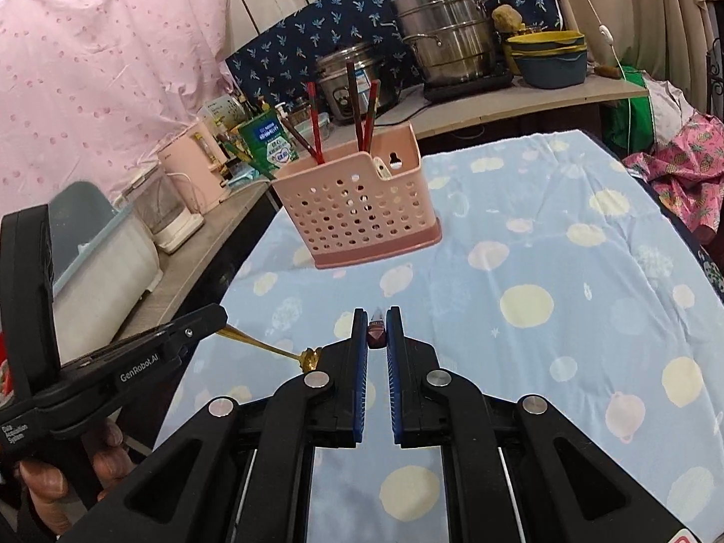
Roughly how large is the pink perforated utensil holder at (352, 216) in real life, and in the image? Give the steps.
Actual size ~ 17.9 cm
Opposite edges: (292, 220), (426, 182)
Size in pixels = sqrt((426 - 292)**2 + (220 - 182)**2) = 139 px
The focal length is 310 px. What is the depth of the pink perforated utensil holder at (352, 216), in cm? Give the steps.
Distance from the camera = focal length * actual size / size in pixels = 310 * 17.9 / 139 = 39.9 cm
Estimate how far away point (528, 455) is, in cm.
5.1
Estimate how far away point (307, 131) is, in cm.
94.4
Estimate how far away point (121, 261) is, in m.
0.45
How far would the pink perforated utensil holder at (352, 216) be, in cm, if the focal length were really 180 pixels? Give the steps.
Distance from the camera = focal length * actual size / size in pixels = 180 * 17.9 / 139 = 23.2 cm
